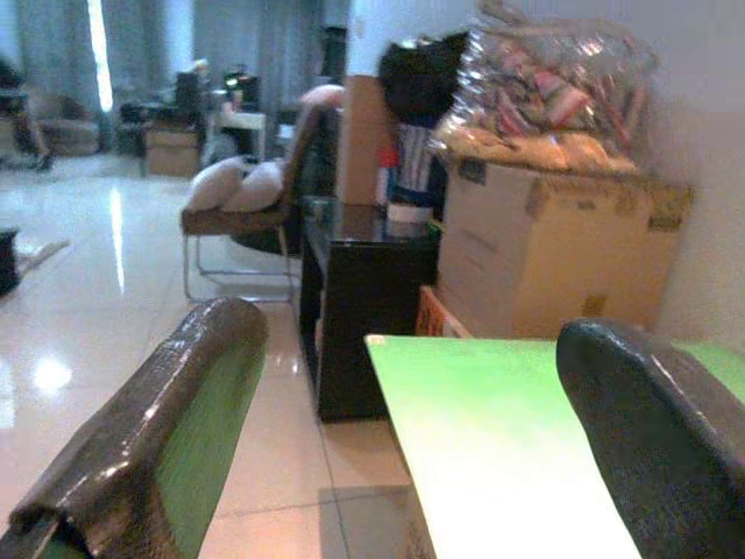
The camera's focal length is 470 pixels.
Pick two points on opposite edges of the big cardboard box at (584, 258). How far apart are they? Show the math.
Physical size ≈ 43.8 cm
Opposite edges: (442, 245), (670, 267)
Size in the image = sqrt((670 - 442)^2 + (267 - 245)^2) = 229 px
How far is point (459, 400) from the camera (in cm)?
54.9
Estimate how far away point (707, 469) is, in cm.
6.1
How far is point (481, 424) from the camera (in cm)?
51.0
